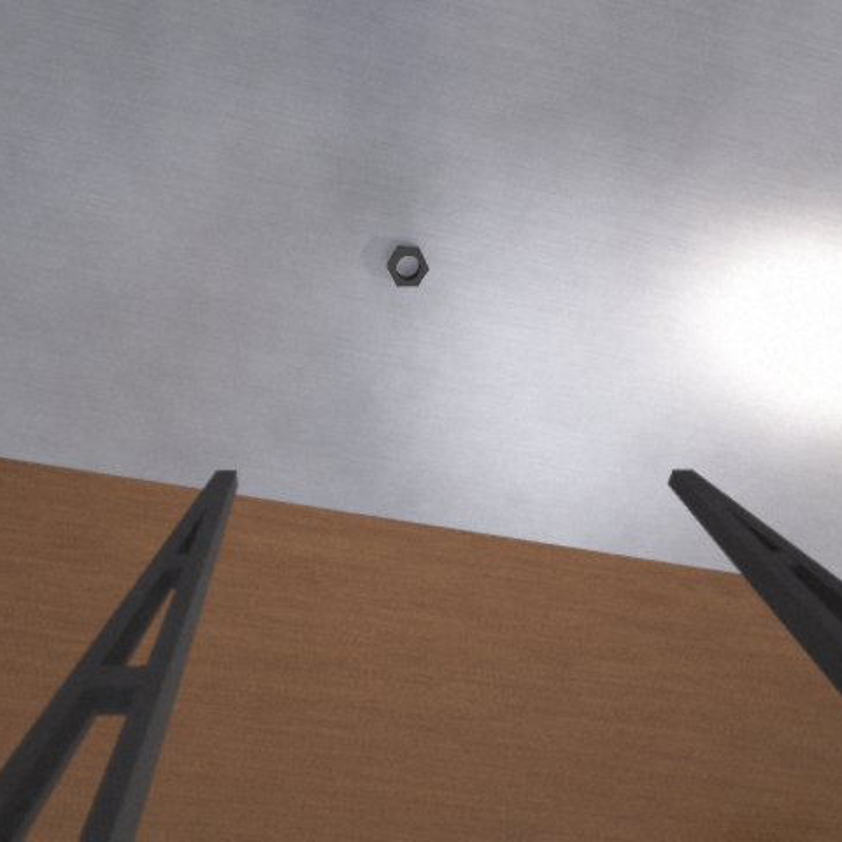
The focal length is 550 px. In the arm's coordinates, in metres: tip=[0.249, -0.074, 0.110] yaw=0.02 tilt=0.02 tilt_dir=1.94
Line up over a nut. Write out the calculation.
Nut: pixel (413, 278)
Going straight down, the gripper lands at: (396, 276)
Gap right in the image ≈ 0.009 m
Gap up in the image ≈ -0.002 m
Image right, in the arm's axes = (cos(yaw), sin(yaw)) = (cos(0.02), sin(0.02)) = (1.000, 0.020)
Image up, in the arm's axes = (-sin(yaw), cos(yaw)) = (-0.020, 1.000)
Move = gap right × image right + gap up × image up = 0.009 × (1.000, 0.020) + (-0.002) × (-0.020, 1.000) = (0.009, -0.002) m
Goal = tip + move = (0.249, -0.074) + (0.009, -0.002) = (0.258, -0.076) m
Distance to move = √(0.009² + (-0.002)²) = 0.009 m
Lined up before moving (within 0.02 m)? 0.009 < 0.02, so yes
